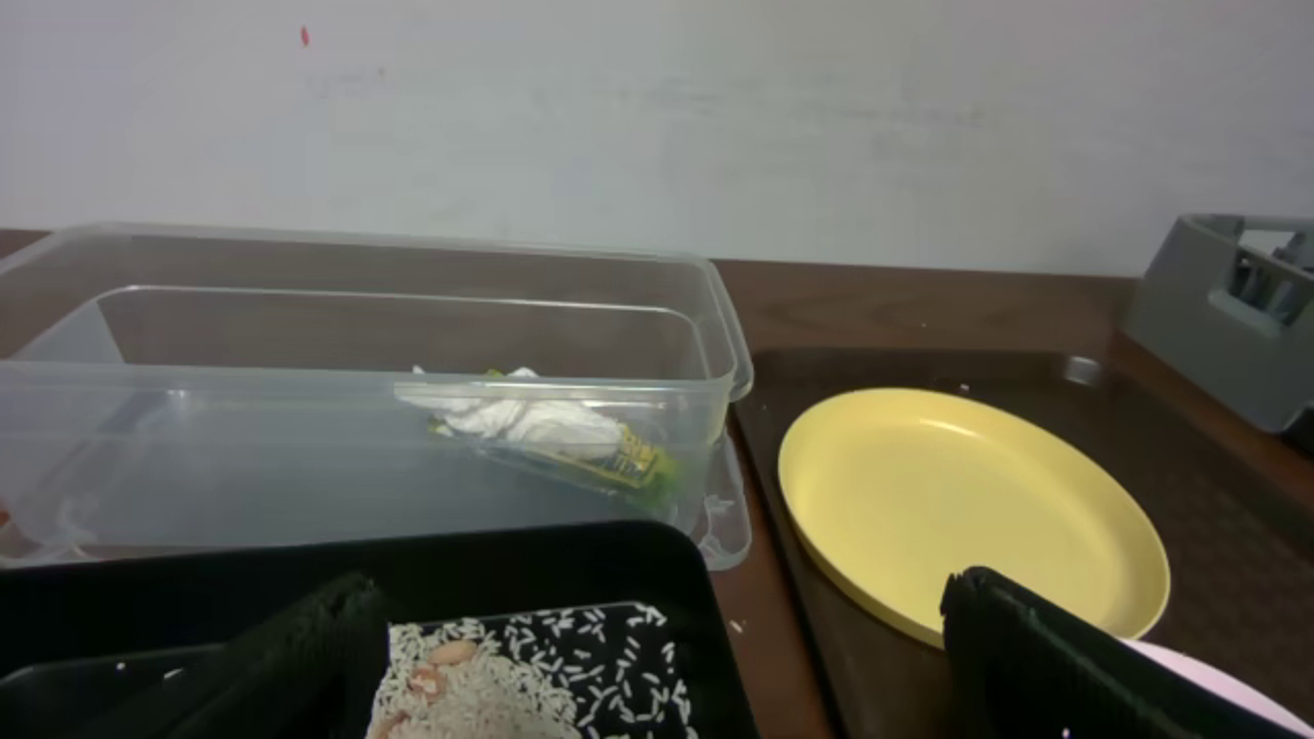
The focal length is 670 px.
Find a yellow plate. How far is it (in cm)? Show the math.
Position in the image: (933, 489)
Edges: (795, 522), (1138, 507)
Apparent size = √((1138 - 795)² + (522 - 507)²) = 343 px
Physical size ≈ 17.5 cm
Distance from the camera = focal length × physical size / apparent size = 670 × 17.5 / 343 = 34.2 cm
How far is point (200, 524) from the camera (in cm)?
27.7
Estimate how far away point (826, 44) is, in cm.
52.6
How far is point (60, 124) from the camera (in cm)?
49.9
